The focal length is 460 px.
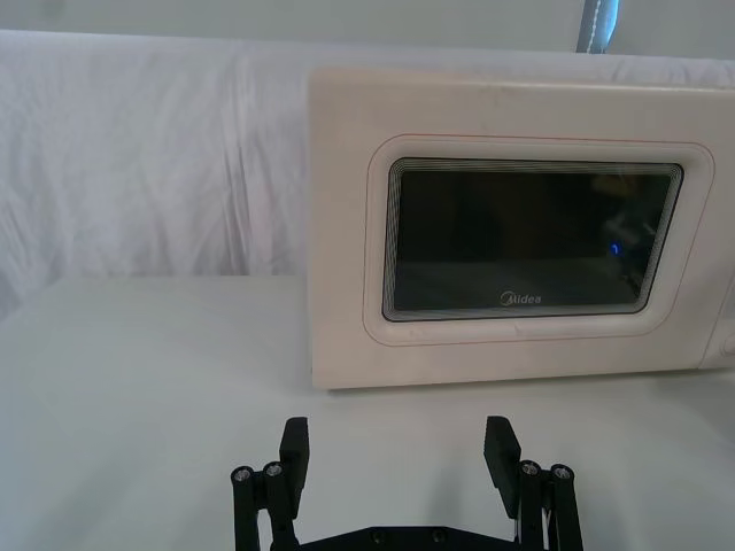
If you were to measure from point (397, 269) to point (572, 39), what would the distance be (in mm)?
781

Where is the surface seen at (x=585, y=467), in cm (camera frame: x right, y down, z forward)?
(15.0, 13.5, 31.7)

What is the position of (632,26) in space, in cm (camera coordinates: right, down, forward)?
(50.4, -48.1, 86.8)

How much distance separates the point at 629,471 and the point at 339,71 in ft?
1.089

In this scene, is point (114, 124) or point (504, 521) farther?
point (114, 124)

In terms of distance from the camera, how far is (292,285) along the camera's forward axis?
60.8 cm

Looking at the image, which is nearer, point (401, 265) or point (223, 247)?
point (401, 265)

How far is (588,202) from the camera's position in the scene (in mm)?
344

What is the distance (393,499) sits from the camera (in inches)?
11.43

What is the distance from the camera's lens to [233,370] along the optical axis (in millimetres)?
421

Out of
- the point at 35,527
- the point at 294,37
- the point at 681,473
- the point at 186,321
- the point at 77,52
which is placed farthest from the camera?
the point at 294,37

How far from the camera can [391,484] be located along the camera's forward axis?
0.987ft

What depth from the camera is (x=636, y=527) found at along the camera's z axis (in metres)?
0.275

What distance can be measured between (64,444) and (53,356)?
140 millimetres

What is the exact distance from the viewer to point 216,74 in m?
0.601

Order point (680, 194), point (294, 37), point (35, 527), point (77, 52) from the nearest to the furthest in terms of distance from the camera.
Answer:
point (35, 527), point (680, 194), point (77, 52), point (294, 37)

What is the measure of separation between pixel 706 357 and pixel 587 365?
0.397 feet

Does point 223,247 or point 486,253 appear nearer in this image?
point 486,253

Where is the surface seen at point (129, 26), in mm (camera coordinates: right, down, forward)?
(-410, -424, 766)

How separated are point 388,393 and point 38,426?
0.900 ft

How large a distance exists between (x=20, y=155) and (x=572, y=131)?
26.89 inches

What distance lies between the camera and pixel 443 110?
29.3 cm

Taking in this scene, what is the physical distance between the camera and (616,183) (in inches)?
13.39
